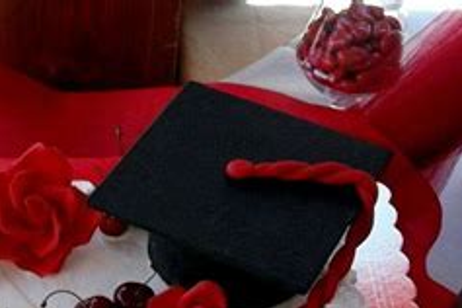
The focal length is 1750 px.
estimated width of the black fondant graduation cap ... 13.3 cm
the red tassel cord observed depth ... 94.8 cm
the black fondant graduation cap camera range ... 94.5 cm
